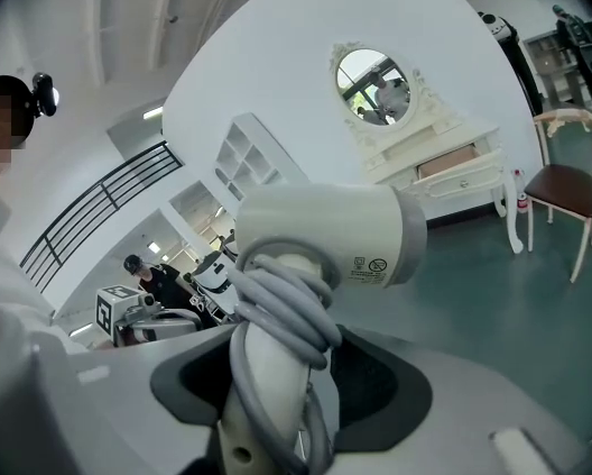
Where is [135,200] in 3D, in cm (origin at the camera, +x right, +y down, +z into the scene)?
(-319.8, -78.8, 257.8)

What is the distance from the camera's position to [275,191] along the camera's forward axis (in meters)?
0.107

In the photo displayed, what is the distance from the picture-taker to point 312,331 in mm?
71

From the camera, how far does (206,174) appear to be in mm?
2986

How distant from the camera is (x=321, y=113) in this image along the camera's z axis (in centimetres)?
130.8

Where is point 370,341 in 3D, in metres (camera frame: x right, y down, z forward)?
(0.033, 0.045, 0.062)

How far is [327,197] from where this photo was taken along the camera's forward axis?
0.340ft

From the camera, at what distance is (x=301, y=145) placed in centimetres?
163.9

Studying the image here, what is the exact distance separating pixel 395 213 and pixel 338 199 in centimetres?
3.8

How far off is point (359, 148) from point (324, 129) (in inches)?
14.05

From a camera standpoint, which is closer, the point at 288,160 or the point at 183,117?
the point at 288,160

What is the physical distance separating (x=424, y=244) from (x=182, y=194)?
4.108 m

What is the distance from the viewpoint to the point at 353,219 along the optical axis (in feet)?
0.325

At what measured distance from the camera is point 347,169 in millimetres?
1527

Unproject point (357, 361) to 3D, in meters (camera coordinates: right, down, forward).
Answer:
(0.027, 0.054, 0.062)

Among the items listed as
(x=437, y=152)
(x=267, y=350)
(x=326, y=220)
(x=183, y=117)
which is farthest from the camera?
(x=183, y=117)

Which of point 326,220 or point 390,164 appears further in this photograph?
point 390,164

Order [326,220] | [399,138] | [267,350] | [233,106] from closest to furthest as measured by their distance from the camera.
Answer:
[267,350]
[326,220]
[399,138]
[233,106]

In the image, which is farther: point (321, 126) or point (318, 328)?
point (321, 126)

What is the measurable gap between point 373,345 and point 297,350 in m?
0.033

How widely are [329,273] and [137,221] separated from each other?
3.931 meters

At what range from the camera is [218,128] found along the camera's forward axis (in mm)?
2042

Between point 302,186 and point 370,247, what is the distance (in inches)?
2.26
